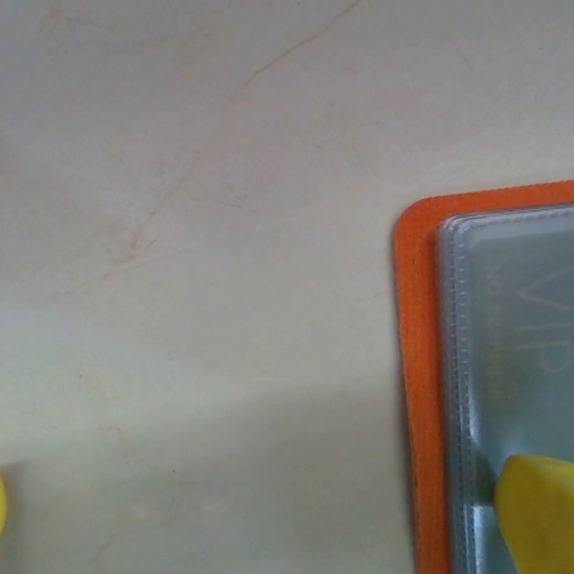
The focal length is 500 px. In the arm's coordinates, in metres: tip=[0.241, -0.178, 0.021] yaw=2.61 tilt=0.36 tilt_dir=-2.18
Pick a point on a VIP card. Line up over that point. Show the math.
VIP card: at (568, 336)
Where the gripper would land: (248, 467)
Gap right in the image ≈ 0.059 m
Gap up in the image ≈ 0.028 m
Image right, in the arm's axes = (cos(yaw), sin(yaw)) = (cos(2.61), sin(2.61)) = (-0.862, 0.507)
Image up, in the arm's axes = (-sin(yaw), cos(yaw)) = (-0.507, -0.862)
Move = gap right × image right + gap up × image up = 0.059 × (-0.862, 0.507) + 0.028 × (-0.507, -0.862) = (-0.065, 0.006) m
Target = tip + move = (0.241, -0.178) + (-0.065, 0.006) = (0.176, -0.172) m
Distance to move = √((-0.065)² + 0.006²) = 0.065 m
Lined up to begin with (within 0.02 m)? 0.065 ≥ 0.02, so no
